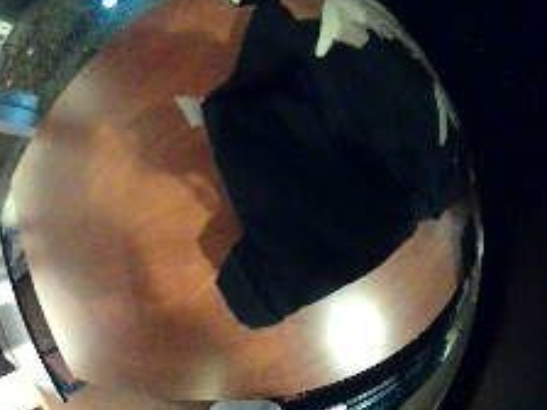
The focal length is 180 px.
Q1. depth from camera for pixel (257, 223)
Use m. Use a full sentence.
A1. Along the camera's viewing axis, pixel (257, 223) is 0.143 meters out.

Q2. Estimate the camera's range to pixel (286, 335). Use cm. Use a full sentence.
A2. The depth of pixel (286, 335) is 17.8 centimeters.

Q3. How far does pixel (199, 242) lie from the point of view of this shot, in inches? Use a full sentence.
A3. The depth of pixel (199, 242) is 6.9 inches.

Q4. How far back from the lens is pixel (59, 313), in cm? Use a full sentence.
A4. From the lens, pixel (59, 313) is about 13.7 centimeters away.

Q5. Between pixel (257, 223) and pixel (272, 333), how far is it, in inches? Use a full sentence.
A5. Going straight from pixel (272, 333) to pixel (257, 223) covers 4.8 inches.

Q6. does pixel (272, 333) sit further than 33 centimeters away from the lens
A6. no

